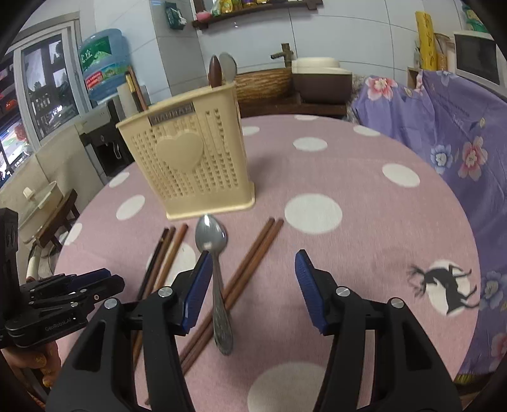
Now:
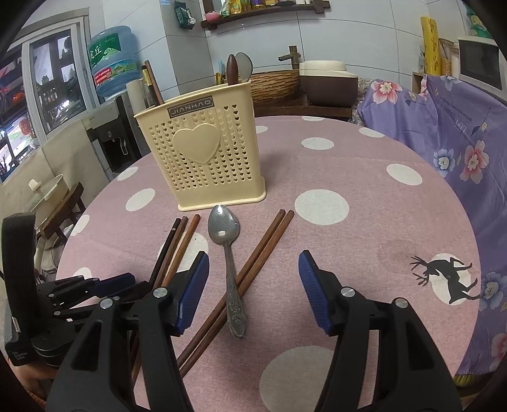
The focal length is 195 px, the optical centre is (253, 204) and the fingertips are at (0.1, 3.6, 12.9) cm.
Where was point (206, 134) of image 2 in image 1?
[188, 142]
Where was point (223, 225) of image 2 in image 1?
[210, 236]
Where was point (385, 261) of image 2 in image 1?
[379, 272]
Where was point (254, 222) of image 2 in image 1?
[242, 232]
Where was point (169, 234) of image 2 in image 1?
[157, 246]
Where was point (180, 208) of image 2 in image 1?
[168, 217]
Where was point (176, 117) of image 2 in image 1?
[157, 125]
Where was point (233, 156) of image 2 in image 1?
[217, 162]
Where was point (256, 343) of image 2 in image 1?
[243, 358]
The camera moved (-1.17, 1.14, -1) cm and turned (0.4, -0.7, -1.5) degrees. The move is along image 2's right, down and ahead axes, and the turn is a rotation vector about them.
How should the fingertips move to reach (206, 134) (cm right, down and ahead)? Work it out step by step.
Match in image 1: (188, 142)
Lens distortion: small
Corrected for the turn = (188, 142) rotated by (-0.4, 0.7, 1.5) degrees = (192, 142)
Parallax in x = 192 - 206 = -14 px
Pixels from centre = 192 - 253 = -61 px
Depth = (focal length * move right - pixels from centre * move ahead) / parallax = (195 * (-1.17) - (-61) * (-1)) / (-14) = (-228.15 - 61) / (-14) = -289.15 / (-14) = 20.7 cm
Right of the camera ~ -5.4 cm
Down from the camera ~ -7.9 cm
From the fingertips = (right, down, depth) - fingertips = (-5.4, -7.9, 20.7) - (0.1, 3.6, 12.9) = (-5.5, -11.5, 7.8) cm
Between the fingers? no
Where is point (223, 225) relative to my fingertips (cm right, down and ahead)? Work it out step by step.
Match in image 1: (210, 236)
Lens distortion: too large to triangulate
Estimated depth ~ 22.2 cm
Right of the camera = (x - centre x) * depth / focal length = (223 - 253) * 22.2 / 195 = -3.4 cm
Down from the camera = (y - centre y) * depth / focal length = (225 - 204) * 22.2 / 195 = 2.4 cm
From the fingertips = (right, down, depth) - fingertips = (-3.4, 2.4, 22.2) - (0.1, 3.6, 12.9) = (-3.5, -1.2, 9.3) cm
Between the fingers? no
